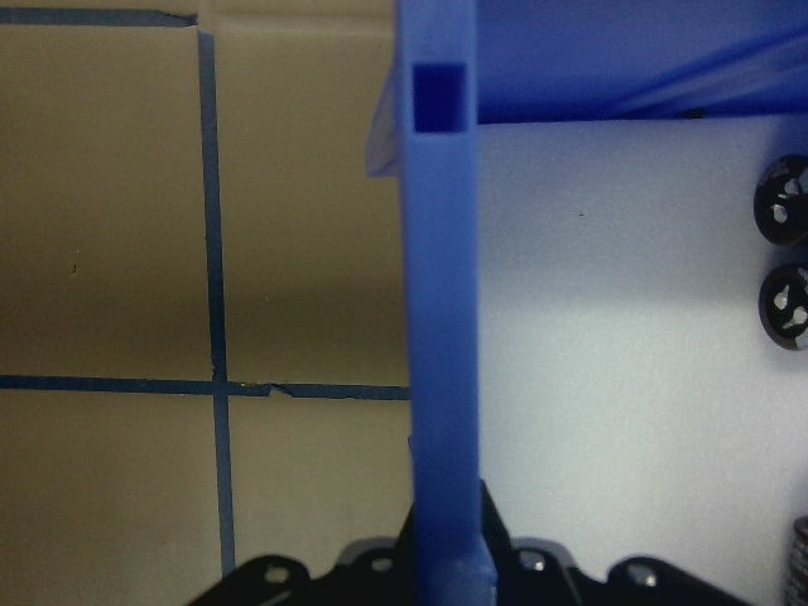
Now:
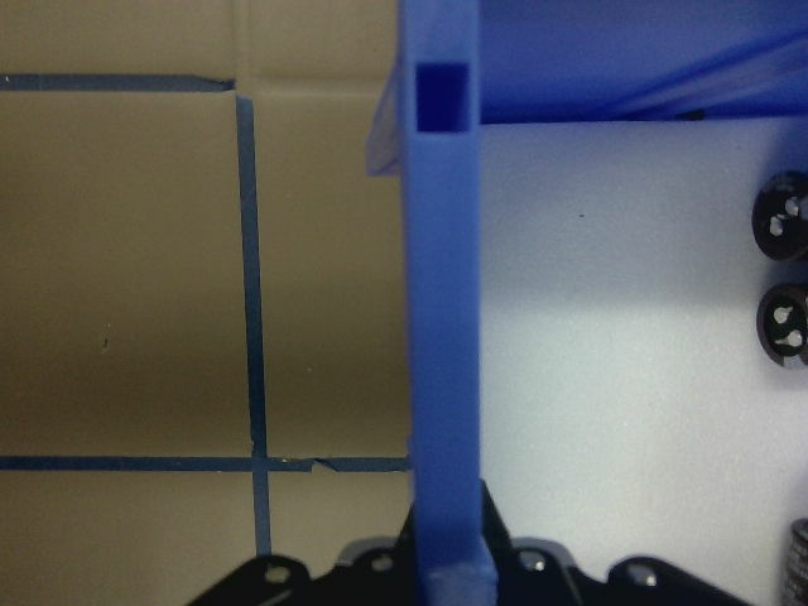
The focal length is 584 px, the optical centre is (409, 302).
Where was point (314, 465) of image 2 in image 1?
[272, 390]
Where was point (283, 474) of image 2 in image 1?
[242, 398]
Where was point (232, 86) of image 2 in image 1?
[194, 21]
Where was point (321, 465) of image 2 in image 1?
[278, 390]
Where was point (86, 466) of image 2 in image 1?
[56, 387]
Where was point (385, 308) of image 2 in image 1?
[340, 240]
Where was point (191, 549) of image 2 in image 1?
[155, 469]
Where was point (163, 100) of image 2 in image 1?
[128, 34]
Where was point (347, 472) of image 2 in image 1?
[303, 399]
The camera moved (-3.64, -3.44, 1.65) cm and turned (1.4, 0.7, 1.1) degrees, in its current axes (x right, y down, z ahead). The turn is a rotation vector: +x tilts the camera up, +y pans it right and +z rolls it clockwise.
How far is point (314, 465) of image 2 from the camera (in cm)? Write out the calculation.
Match in image 1: (272, 390)
Lens distortion: small
Corrected for the turn = (272, 390) rotated by (-1.4, -0.7, -1.1) degrees = (266, 408)
Shift in y = 408 - 465 = -57 px
Pixels from centre = 408 - 302 = 106 px
Depth = (focal length * move down - pixels from centre * move ahead) / shift = (584 * (-3.44) - 106 * 1.65) / (-57) = (-2008.96 - 174.9) / (-57) = -2183.86 / (-57) = 38.3 cm
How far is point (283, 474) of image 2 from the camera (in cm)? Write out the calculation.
Match in image 1: (242, 398)
Lens distortion: small
Corrected for the turn = (242, 398) rotated by (-1.4, -0.7, -1.1) degrees = (236, 416)
Shift in y = 416 - 474 = -58 px
Pixels from centre = 416 - 302 = 114 px
Depth = (focal length * move down - pixels from centre * move ahead) / shift = (584 * (-3.44) - 114 * 1.65) / (-58) = (-2008.96 - 188.1) / (-58) = -2197.06 / (-58) = 37.9 cm
